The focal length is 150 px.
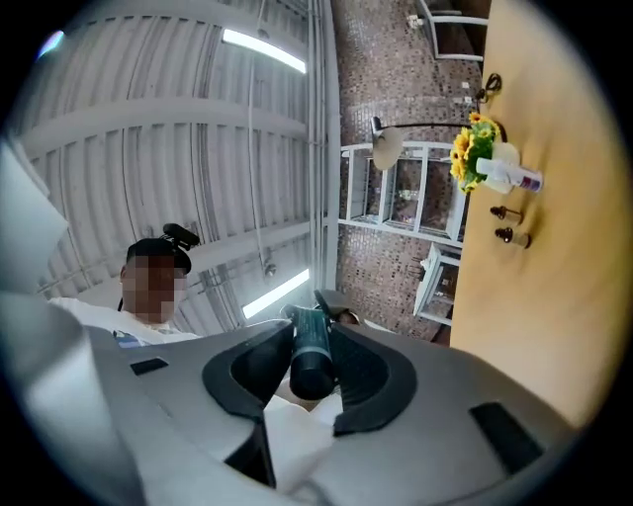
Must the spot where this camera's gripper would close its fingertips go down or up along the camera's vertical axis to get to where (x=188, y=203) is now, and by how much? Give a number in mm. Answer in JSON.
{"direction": "up", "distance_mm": 586}

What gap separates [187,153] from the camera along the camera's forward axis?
1274 mm

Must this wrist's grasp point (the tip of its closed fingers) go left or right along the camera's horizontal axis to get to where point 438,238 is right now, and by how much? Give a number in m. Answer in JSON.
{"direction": "right", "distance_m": 1.351}

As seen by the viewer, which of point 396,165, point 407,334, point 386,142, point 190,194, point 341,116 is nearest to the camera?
point 386,142

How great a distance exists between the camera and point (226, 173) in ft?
5.60

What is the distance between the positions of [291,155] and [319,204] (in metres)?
1.02

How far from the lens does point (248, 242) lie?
1.84m

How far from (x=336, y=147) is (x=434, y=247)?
2252 millimetres

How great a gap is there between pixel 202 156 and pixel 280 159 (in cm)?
121.8

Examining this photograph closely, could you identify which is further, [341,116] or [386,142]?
[341,116]

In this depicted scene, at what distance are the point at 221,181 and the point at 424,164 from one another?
7.870 feet

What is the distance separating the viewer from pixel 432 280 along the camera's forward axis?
4.463ft

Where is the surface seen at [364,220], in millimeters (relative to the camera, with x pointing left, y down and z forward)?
(-791, -402, 2207)

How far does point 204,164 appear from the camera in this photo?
57.65 inches

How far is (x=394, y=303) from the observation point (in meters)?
2.58

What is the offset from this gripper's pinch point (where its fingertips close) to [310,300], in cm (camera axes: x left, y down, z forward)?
(6.8, 132.4, 355.7)

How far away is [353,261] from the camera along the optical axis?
2.94 metres

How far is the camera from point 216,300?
2.11m

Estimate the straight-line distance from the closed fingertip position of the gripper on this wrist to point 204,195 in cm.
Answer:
212.0

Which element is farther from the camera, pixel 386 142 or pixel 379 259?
pixel 379 259

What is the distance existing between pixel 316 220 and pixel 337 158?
120.7 centimetres

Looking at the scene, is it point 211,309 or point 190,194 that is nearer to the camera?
point 190,194

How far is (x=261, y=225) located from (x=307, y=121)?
2.13 m

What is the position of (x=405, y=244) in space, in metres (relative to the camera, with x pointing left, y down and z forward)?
(-1.490, -0.038, 2.191)

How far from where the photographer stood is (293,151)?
7.861 ft

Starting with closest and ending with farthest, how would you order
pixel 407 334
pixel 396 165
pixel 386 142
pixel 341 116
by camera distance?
1. pixel 386 142
2. pixel 396 165
3. pixel 341 116
4. pixel 407 334

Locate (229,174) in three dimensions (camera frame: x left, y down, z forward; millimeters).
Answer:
(1118, -978, 1743)
